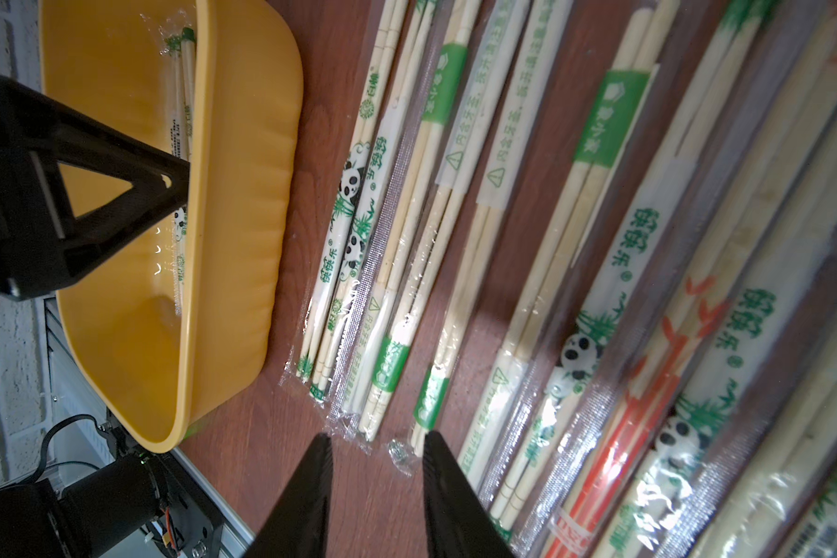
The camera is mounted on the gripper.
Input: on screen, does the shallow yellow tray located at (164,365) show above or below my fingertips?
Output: above
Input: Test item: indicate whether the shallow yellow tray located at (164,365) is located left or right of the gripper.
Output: left
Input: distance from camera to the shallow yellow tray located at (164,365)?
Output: ~226 mm
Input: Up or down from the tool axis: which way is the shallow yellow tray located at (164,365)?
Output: down
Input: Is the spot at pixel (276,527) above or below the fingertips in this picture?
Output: below
